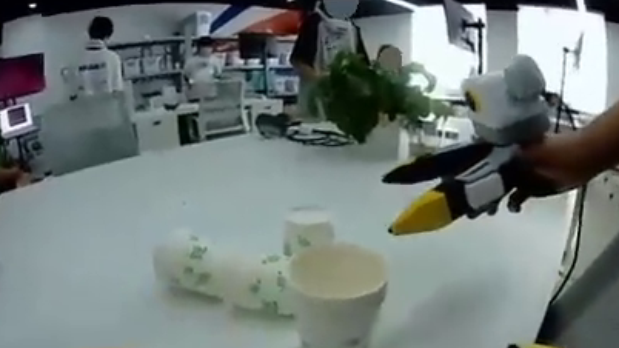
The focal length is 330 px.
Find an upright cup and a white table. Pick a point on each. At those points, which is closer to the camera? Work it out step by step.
Upright cup: at (337, 301), depth ≈ 20.0 cm
White table: at (128, 202), depth ≈ 61.6 cm
Depths: 20.0 < 61.6
Closer to the camera: upright cup
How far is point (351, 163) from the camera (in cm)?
87.3
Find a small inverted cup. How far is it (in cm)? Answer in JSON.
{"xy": [308, 230], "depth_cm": 33.3}
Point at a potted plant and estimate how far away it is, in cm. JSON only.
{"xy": [371, 94], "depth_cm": 80.5}
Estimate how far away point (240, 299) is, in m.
0.301
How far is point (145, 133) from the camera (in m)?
2.541
